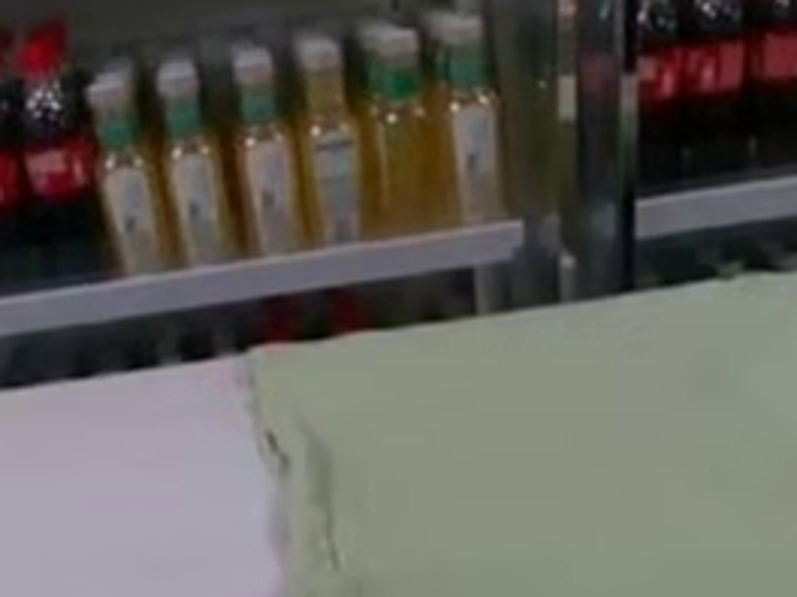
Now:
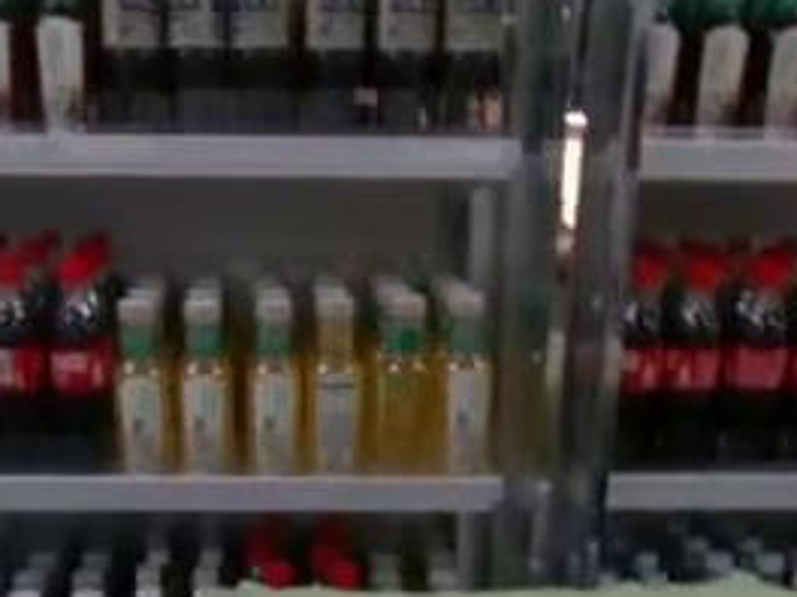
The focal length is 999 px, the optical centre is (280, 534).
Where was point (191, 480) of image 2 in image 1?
[195, 273]
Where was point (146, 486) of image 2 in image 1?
[149, 287]
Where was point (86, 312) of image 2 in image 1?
[54, 105]
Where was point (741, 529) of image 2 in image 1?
[777, 246]
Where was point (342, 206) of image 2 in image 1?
out of view
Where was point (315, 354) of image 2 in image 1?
[305, 114]
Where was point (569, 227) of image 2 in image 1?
out of view
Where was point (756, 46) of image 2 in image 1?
out of view
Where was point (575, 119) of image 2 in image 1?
out of view
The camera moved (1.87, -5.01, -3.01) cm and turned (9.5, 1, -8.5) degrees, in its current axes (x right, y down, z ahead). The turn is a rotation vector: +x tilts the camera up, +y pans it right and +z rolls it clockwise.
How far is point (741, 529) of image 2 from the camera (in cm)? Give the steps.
Match in image 1: (777, 246)
Lens distortion: small
Corrected for the turn = (777, 246) rotated by (-9.5, -1, 8.5) degrees = (766, 491)
Disparity in y = 491 − 529 = -38 px
Pixels from centre = 491 − 534 = -43 px
Depth = (focal length × move down − pixels from centre × move ahead) ÷ disparity = (999 × (-5.01) − (-43) × (-3.01)) ÷ (-38) = (-5004.99 − 129.43) ÷ (-38) = -5134.42 ÷ (-38) = 135.1 cm
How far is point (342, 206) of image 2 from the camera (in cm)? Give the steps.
Match in image 1: out of view, so can't triangulate
Estimated depth ≈ 135.9 cm
